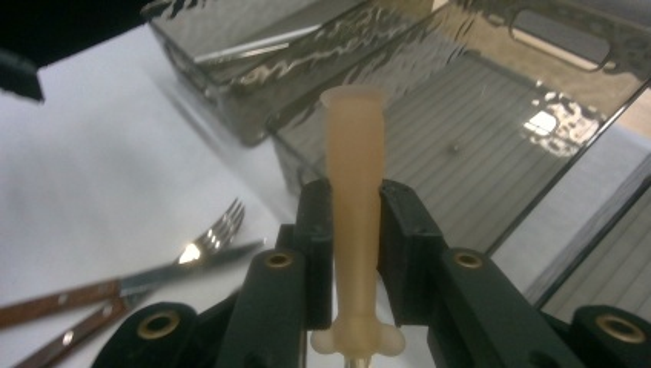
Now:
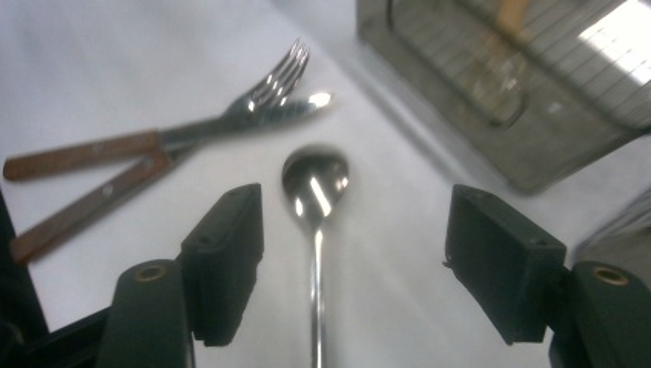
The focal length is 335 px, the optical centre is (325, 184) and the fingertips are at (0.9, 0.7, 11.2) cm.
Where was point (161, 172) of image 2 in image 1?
[119, 316]
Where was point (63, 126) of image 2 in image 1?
[35, 276]
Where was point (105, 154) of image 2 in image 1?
[69, 302]
